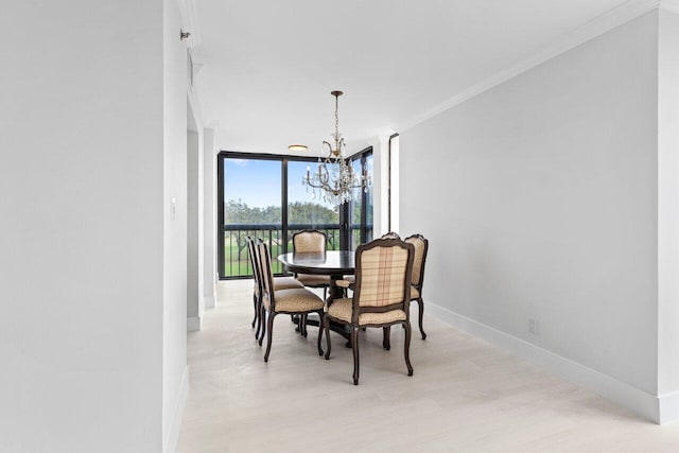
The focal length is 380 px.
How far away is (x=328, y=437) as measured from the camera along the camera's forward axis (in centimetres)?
209

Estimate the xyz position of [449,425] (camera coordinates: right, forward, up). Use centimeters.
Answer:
(63, 222, -115)

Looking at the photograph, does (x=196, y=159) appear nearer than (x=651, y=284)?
No

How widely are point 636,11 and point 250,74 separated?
2.86m

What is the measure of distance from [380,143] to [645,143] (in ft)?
12.9

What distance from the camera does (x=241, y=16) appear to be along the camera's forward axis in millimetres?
2516

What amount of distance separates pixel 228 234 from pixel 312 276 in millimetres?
3211

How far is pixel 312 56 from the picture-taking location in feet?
10.2

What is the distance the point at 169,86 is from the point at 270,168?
229 inches

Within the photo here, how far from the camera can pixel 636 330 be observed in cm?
243

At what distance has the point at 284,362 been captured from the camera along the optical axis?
10.4 ft

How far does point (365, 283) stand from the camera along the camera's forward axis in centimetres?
283

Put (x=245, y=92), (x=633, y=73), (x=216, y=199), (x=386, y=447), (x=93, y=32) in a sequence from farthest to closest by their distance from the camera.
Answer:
1. (x=216, y=199)
2. (x=245, y=92)
3. (x=633, y=73)
4. (x=386, y=447)
5. (x=93, y=32)

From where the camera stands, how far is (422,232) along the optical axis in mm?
4859

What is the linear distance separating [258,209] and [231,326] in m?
3.62

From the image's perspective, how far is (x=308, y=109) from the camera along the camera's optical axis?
455 centimetres

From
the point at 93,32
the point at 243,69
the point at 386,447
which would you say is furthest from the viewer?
the point at 243,69

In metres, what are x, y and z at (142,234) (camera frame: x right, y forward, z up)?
(-0.85, 1.65, -0.04)

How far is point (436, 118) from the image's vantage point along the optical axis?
4.56 m

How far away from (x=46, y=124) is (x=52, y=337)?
87 centimetres

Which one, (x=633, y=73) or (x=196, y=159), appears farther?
(x=196, y=159)

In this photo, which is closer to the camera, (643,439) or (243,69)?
(643,439)

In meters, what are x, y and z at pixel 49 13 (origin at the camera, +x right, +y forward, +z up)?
(-1.17, 1.56, 0.86)
